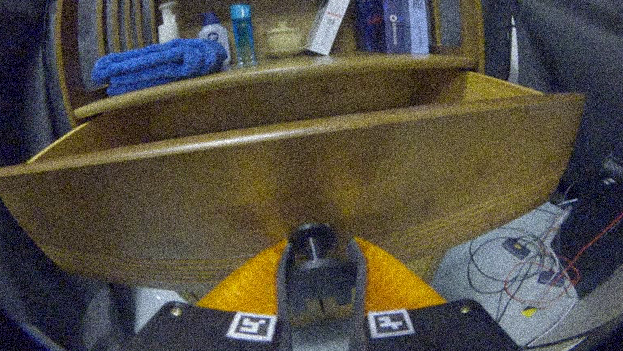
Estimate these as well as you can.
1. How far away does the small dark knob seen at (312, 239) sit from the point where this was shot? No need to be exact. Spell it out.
Five inches.
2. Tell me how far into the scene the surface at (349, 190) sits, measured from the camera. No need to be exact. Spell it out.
Five inches.
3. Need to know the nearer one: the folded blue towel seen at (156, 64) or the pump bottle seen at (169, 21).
The folded blue towel.
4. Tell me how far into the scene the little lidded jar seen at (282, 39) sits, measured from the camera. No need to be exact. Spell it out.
Seventeen inches.
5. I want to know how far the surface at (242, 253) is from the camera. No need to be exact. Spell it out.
Six inches.
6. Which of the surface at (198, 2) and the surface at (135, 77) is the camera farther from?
The surface at (198, 2).
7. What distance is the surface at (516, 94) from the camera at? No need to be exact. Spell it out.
Eight inches.
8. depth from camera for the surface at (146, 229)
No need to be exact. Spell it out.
Five inches.
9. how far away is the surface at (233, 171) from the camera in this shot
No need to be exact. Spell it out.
Five inches.
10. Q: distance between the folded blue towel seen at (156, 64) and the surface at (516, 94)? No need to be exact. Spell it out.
Sixteen inches.
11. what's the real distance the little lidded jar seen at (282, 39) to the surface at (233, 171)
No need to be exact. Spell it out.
Seventeen inches.
